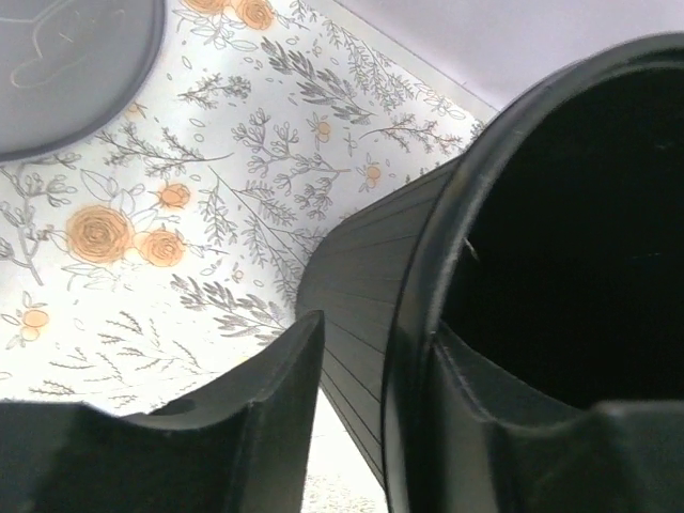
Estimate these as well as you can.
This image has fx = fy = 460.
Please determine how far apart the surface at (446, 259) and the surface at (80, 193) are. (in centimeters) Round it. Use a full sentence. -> The segment joining the surface at (446, 259) and the surface at (80, 193) has a length of 29 cm.
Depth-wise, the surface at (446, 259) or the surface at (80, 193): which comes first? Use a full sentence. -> The surface at (446, 259) and the surface at (80, 193) differ in depth, and the closer of them is the surface at (446, 259).
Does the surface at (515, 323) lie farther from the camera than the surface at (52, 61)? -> Yes
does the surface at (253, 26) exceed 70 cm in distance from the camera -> No
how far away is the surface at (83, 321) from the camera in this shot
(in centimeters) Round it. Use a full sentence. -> The depth at the surface at (83, 321) is 32 cm.
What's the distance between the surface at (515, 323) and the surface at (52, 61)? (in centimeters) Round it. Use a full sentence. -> Taking depth into account, the surface at (515, 323) and the surface at (52, 61) are 33 cm apart.
